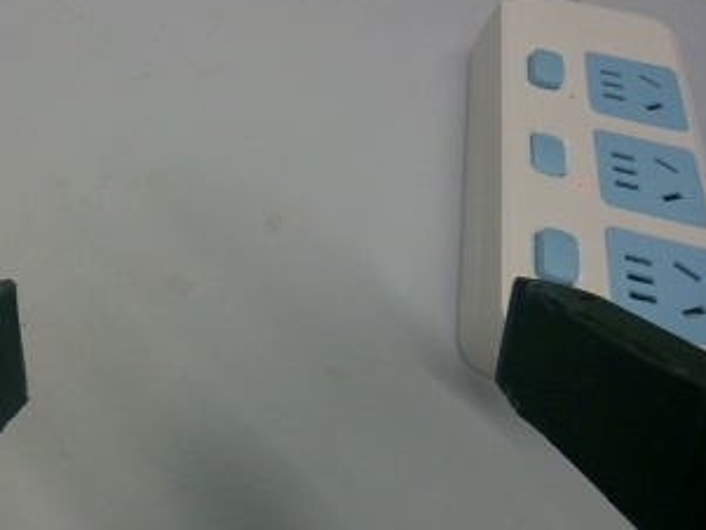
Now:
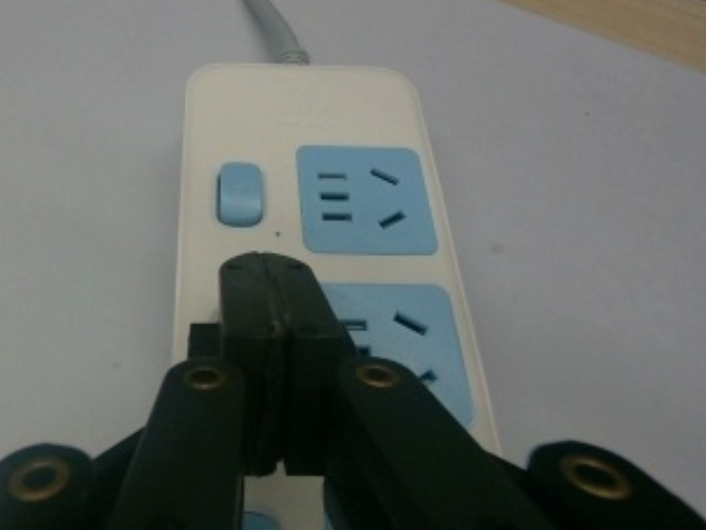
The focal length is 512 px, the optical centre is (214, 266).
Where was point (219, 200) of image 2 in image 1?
[529, 70]
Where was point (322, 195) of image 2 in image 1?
[604, 82]
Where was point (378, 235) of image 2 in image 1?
[644, 113]
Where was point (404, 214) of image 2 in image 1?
[664, 106]
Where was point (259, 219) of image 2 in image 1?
[558, 86]
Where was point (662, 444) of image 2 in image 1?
out of view
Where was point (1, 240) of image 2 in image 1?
[336, 80]
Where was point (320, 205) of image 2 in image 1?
[601, 87]
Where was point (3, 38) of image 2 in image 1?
out of view
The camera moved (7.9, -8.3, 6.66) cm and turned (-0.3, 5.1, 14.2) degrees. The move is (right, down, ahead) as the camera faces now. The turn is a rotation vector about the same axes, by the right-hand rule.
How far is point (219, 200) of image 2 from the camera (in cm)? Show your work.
Match in image 1: (529, 70)
Lens distortion: small
Without the rotation = (529, 70) rotated by (0.3, -5.1, -14.2) degrees = (416, 13)
Disparity in x = 416 - 219 = 197 px
Pixels from centre = 416 - 214 = 202 px
Depth = (focal length * move right - pixels from centre * move ahead) / disparity = (512 * 7.9 - 202 * 6.66) / 197 = (4044.8 - 1345.32) / 197 = 2699.48 / 197 = 13.7 cm
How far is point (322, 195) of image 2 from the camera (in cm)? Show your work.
Match in image 1: (604, 82)
Lens distortion: small
Without the rotation = (604, 82) rotated by (0.3, -5.1, -14.2) degrees = (485, 10)
Disparity in y = 10 - 195 = -185 px
Pixels from centre = 10 - 266 = -256 px
Depth = (focal length * move down - pixels from centre * move ahead) / disparity = (512 * (-8.3) - (-256) * 6.66) / (-185) = (-4249.6 - (-1704.96)) / (-185) = -2544.64 / (-185) = 13.8 cm
